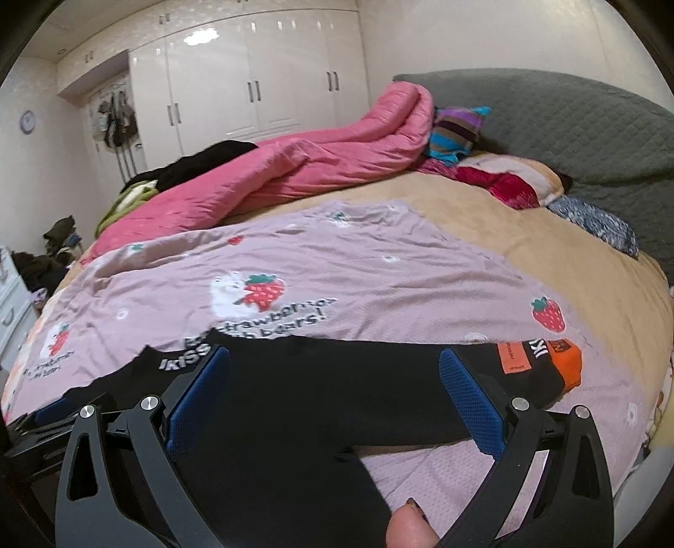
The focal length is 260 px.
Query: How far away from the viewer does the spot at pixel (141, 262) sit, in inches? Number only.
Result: 21.7
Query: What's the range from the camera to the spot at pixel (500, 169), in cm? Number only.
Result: 79.1
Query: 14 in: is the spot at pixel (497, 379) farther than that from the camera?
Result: no
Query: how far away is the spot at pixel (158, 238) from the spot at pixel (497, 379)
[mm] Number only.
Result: 789
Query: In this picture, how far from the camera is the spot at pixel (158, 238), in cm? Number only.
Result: 58.1
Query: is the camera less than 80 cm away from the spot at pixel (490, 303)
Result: yes
